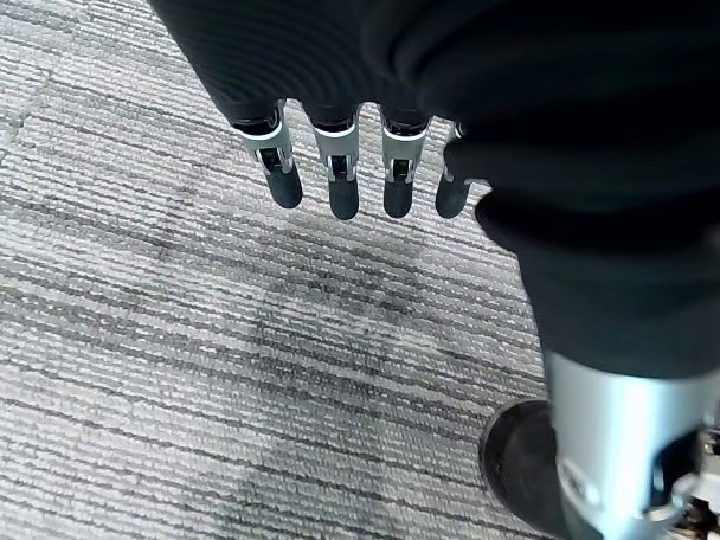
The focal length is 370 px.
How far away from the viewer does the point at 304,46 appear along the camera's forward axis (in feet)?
0.247

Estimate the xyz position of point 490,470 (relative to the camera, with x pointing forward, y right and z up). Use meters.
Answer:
(0.194, 0.071, -0.109)

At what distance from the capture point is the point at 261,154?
0.449 ft

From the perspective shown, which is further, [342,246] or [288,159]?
[342,246]

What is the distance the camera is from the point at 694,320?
0.203 ft

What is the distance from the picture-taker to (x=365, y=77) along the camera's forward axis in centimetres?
8.3

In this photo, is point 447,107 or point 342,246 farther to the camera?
point 342,246

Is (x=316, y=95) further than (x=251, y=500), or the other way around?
(x=251, y=500)

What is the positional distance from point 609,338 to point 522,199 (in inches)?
1.25

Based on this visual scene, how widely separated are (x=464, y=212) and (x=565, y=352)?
17.8 centimetres

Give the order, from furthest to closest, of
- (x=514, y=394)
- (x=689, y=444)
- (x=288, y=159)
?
(x=514, y=394)
(x=288, y=159)
(x=689, y=444)

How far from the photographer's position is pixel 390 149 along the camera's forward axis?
0.142 meters

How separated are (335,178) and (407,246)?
0.089 meters

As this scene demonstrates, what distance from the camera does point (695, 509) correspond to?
0.478 ft

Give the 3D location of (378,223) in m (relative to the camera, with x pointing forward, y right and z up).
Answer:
(0.237, 0.012, 0.030)

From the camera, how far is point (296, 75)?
83 millimetres

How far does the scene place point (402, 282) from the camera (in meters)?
0.228

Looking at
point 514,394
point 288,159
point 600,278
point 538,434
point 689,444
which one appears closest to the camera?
point 600,278

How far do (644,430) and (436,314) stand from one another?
0.146m

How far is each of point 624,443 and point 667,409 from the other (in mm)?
13

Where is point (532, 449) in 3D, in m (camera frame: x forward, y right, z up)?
(0.169, 0.081, -0.085)

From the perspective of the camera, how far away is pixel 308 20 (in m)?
0.069

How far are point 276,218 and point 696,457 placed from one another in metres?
0.212
